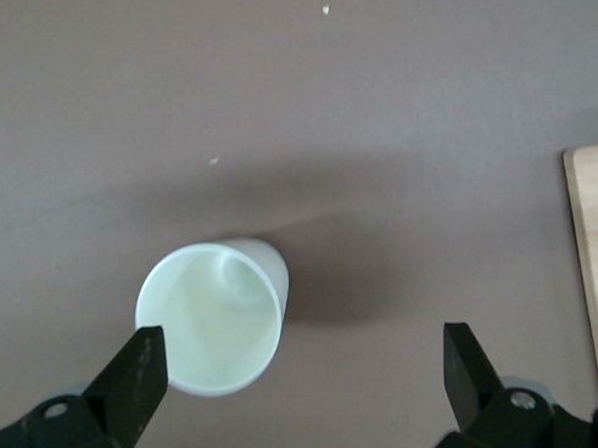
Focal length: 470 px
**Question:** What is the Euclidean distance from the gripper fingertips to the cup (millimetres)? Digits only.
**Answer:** 156

